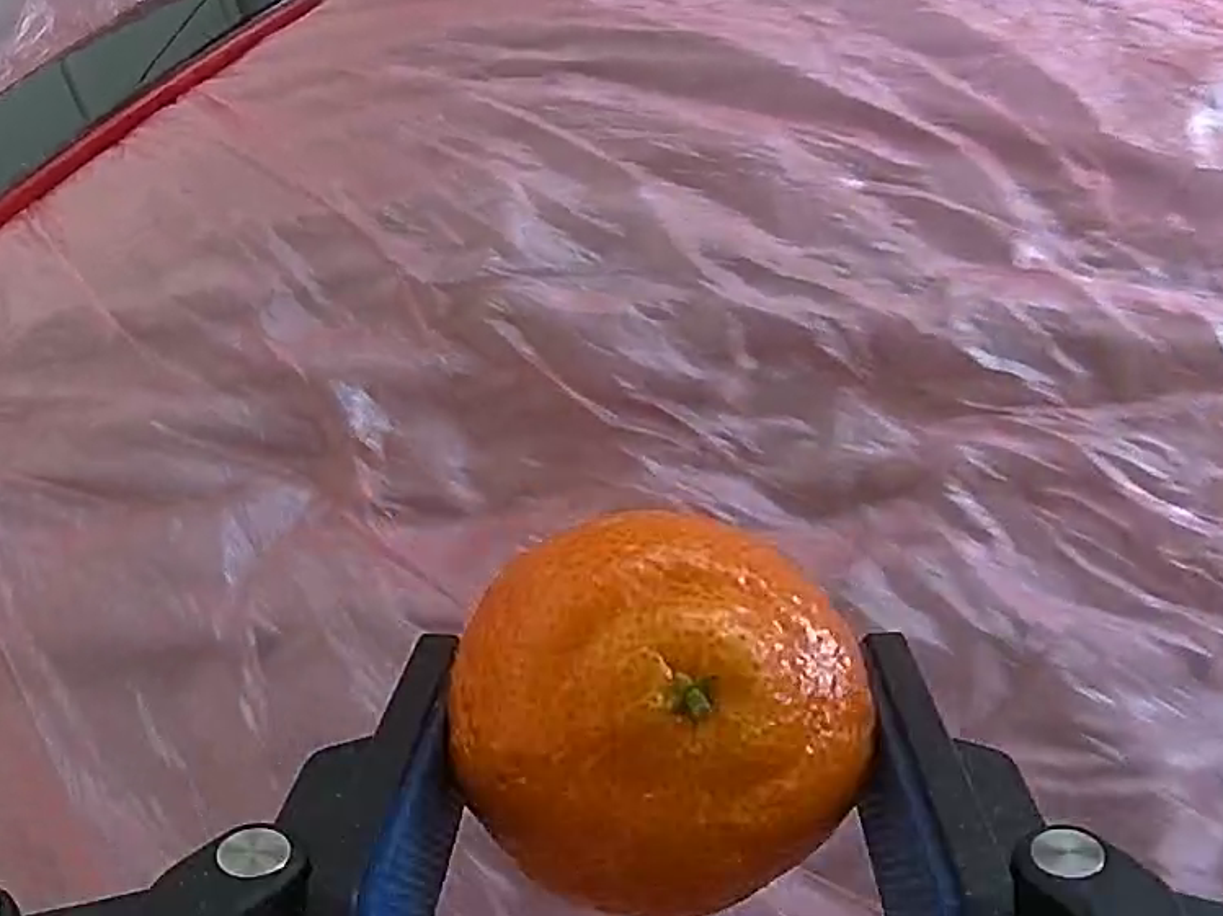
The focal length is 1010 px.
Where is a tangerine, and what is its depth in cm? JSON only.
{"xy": [660, 704], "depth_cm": 8.5}
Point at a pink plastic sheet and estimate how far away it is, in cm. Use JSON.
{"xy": [1114, 314], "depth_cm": 24.9}
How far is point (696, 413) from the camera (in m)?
0.222
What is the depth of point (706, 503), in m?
0.209
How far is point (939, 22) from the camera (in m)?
0.311
